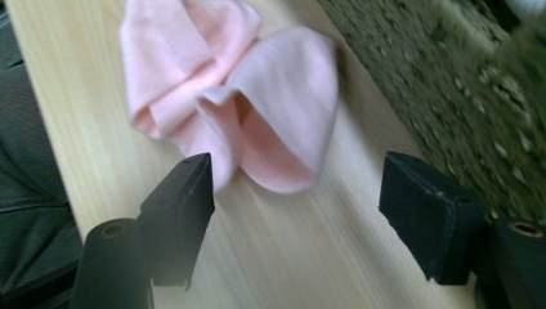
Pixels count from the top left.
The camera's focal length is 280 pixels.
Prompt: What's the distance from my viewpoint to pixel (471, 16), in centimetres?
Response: 15.5

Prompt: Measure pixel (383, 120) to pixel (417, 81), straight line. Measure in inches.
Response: 1.5

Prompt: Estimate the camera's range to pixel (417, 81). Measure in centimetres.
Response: 12.2

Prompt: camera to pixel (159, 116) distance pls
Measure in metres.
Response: 0.168

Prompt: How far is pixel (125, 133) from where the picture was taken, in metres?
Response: 0.182

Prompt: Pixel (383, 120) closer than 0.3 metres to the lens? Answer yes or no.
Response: yes

